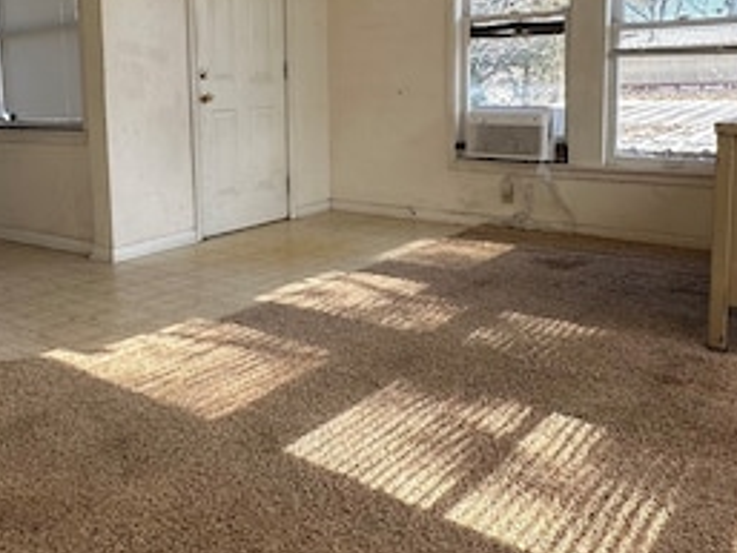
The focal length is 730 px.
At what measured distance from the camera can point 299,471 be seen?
2.02 m

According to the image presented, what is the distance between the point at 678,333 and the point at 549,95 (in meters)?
2.23

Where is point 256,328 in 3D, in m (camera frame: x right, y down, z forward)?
(-0.49, 0.19, 3.11)

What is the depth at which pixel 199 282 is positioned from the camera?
150 inches

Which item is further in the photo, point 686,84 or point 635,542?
point 686,84

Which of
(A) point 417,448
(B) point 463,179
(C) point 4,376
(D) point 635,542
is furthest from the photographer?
(B) point 463,179

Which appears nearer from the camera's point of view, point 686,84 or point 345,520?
point 345,520

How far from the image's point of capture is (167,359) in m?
2.77

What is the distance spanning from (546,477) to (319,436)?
63 cm

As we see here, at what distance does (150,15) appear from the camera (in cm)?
412

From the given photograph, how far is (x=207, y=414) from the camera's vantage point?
2.33m

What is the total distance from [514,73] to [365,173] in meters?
1.39

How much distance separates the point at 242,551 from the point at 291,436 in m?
0.53

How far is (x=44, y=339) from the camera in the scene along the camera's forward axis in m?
2.97

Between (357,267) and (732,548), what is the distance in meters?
2.55

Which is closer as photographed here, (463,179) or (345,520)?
(345,520)

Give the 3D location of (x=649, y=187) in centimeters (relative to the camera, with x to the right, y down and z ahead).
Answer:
(167, -59, 455)

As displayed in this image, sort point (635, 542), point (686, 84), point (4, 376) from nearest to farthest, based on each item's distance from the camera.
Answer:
1. point (635, 542)
2. point (4, 376)
3. point (686, 84)

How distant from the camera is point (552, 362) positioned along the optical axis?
9.12ft

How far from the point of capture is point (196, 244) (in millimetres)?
4663

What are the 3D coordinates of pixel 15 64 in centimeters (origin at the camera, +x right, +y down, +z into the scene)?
(-257, -155, 484)

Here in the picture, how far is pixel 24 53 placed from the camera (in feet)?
15.6

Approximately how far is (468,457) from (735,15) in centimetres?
330
